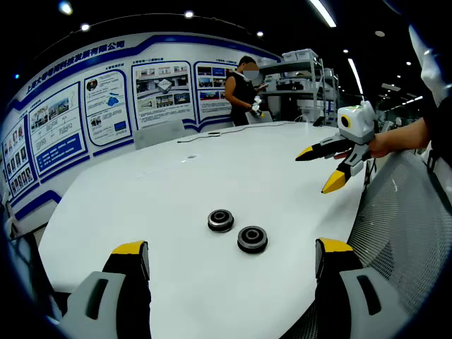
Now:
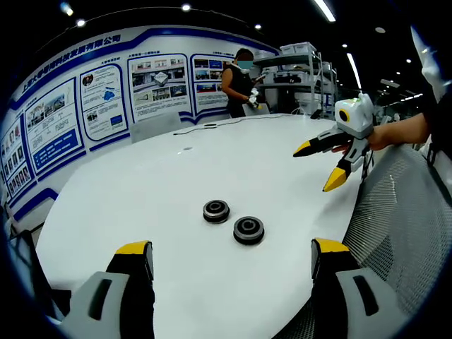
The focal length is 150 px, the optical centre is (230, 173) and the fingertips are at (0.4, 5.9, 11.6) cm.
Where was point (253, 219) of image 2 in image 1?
[256, 229]
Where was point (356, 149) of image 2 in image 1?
[356, 154]
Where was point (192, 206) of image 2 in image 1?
[195, 215]
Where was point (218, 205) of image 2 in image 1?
[222, 214]
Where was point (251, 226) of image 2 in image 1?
[254, 235]
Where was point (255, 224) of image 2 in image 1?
[258, 234]
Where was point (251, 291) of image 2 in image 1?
[254, 297]
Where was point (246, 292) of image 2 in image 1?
[249, 298]
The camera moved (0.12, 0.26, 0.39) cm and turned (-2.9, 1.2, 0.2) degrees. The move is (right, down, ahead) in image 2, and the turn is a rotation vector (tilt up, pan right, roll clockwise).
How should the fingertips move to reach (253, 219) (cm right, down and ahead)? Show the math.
Match in image 1: (256, 229)
Lens distortion: small
Without the rotation = (256, 229) rotated by (2.9, -1.2, -0.2) degrees = (253, 220)
Disparity in y = 220 - 219 = 1 px, too small to triangulate
Depth ≈ 21.1 cm
Right of the camera ≈ 3.4 cm
Down from the camera ≈ 6.8 cm
From the fingertips = (right, down, depth) - fingertips = (3.4, 6.8, 21.1) - (0.4, 5.9, 11.6) = (3.0, 0.9, 9.5) cm
Would the fingertips close on that exact spot? no
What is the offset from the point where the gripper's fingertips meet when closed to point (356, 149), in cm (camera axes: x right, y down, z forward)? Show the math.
Match in image 1: (356, 154)
Lens distortion: too large to triangulate
Depth ≈ 19.6 cm
Right of the camera ≈ 22.8 cm
Down from the camera ≈ -4.3 cm
From the fingertips = (right, down, depth) - fingertips = (22.8, -4.3, 19.6) - (0.4, 5.9, 11.6) = (22.4, -10.2, 8.0) cm
Would the fingertips close on that exact spot? no
